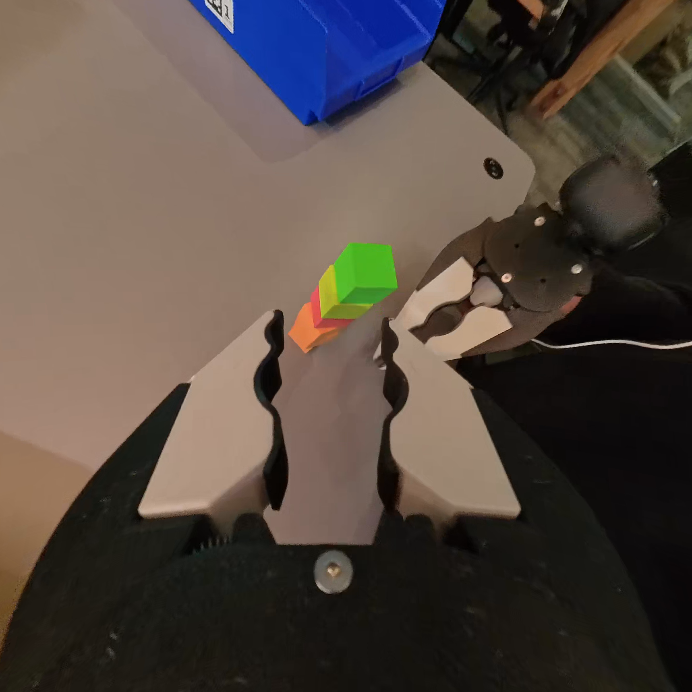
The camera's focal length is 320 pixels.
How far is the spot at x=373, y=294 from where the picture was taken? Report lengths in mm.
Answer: about 183 mm
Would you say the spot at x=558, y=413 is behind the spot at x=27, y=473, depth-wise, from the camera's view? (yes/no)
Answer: yes
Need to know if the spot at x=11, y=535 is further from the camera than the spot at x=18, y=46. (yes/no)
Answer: no
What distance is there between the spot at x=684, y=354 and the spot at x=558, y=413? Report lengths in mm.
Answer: about 100 mm
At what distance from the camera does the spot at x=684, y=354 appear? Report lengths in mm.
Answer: about 256 mm
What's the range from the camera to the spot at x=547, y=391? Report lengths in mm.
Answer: about 290 mm
